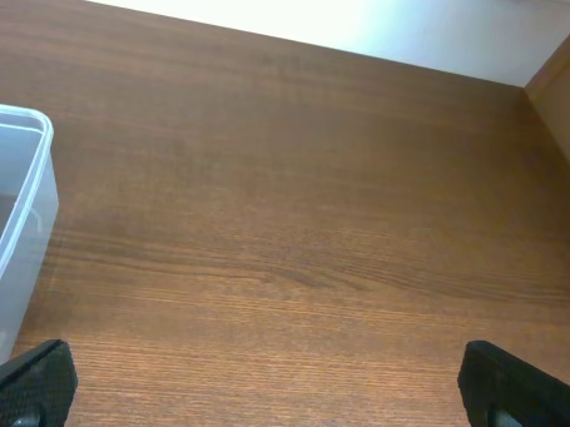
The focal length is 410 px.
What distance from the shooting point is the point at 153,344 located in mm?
318

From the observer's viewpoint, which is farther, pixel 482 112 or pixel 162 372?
pixel 482 112

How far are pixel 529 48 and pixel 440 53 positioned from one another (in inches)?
5.68

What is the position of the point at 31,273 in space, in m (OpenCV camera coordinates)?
(-0.199, 0.047, 0.308)

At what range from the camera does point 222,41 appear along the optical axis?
0.59 meters

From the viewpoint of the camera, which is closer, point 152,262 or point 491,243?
point 152,262

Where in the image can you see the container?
[31,226]

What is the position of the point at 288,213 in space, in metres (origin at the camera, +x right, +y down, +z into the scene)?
(0.003, 0.000, 0.433)

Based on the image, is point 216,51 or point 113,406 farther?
point 216,51

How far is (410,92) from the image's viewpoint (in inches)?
25.29

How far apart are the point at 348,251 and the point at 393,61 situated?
0.41 meters

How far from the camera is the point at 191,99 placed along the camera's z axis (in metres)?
0.50

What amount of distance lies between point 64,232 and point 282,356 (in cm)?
22.1

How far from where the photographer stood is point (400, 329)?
0.39 m

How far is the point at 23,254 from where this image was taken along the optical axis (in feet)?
0.91

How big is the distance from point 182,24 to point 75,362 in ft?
1.63

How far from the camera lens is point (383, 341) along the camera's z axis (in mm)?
374

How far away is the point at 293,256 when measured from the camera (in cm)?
40.3
